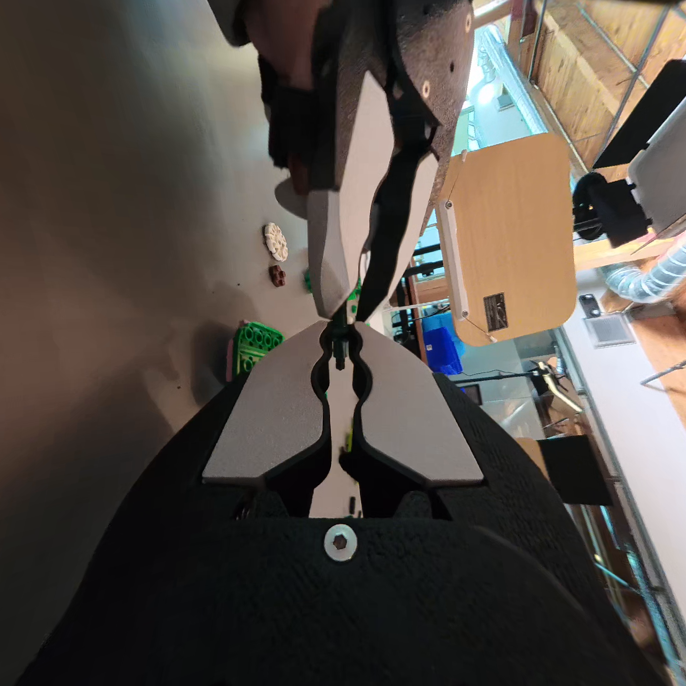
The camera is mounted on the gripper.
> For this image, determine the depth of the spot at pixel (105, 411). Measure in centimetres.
9.2
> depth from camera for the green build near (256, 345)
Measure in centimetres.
15.3
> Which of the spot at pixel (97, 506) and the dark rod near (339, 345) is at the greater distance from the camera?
dark rod near (339, 345)
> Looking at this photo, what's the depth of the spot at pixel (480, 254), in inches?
20.5
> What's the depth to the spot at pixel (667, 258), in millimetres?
2207
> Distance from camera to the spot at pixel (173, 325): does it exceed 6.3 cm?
yes
